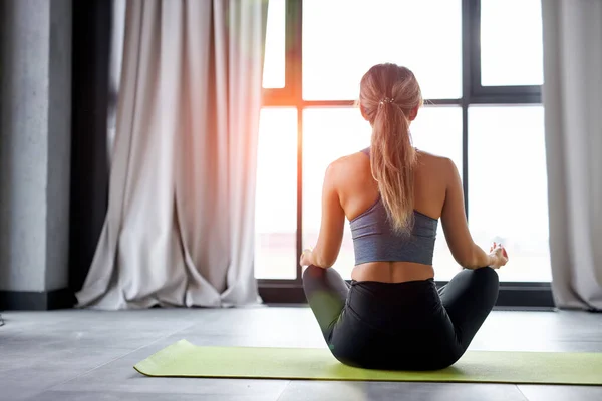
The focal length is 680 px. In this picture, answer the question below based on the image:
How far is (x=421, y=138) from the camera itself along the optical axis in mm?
4035

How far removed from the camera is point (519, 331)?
113 inches

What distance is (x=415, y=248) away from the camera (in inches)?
71.4

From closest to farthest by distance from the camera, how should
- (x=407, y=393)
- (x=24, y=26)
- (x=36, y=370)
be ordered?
(x=407, y=393) → (x=36, y=370) → (x=24, y=26)

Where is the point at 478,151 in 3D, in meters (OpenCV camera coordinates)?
(1.03, -0.28, 3.96)

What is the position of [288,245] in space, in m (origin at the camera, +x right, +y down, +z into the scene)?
(-0.08, 0.27, 4.06)

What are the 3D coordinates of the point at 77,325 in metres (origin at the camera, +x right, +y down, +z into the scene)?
(-1.00, 0.56, 3.04)

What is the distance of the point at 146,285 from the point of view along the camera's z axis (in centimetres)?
380

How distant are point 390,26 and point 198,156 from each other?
1401mm

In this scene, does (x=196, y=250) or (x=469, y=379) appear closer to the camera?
(x=469, y=379)

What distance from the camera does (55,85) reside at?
12.5 ft

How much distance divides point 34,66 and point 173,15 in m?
0.82

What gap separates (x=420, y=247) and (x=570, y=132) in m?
2.25

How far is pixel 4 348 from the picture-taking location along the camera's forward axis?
2410mm

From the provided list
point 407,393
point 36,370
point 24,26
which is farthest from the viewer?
point 24,26

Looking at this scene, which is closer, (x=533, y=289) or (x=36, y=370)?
(x=36, y=370)

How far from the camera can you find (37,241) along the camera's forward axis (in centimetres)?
370

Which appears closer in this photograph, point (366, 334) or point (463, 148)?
point (366, 334)

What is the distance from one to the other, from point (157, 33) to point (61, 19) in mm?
536

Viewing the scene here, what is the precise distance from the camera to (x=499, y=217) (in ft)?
13.0

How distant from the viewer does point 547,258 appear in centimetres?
388

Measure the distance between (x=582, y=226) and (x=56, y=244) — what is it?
2.89 meters

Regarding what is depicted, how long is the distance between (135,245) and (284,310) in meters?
0.92
